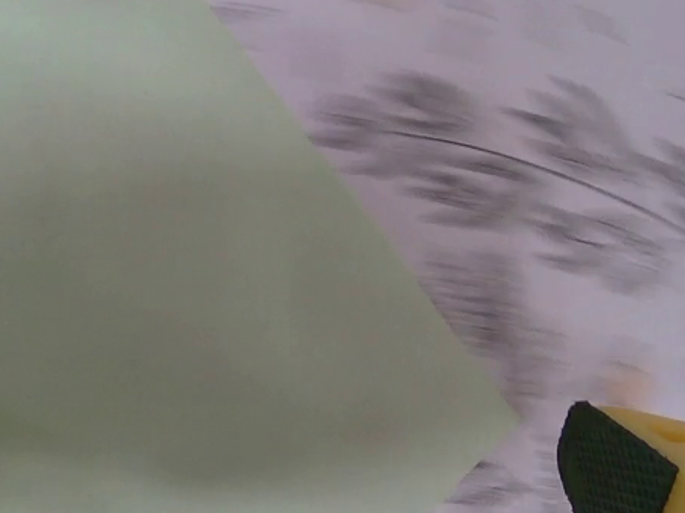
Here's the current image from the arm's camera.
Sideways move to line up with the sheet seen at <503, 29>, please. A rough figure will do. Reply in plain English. 0.04 m to the right.
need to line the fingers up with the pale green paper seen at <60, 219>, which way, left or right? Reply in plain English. Left!
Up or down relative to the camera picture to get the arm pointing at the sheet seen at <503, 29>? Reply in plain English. Move up in the image.
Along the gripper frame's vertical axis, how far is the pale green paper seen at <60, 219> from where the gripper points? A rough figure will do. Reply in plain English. Shift 0.03 m up.
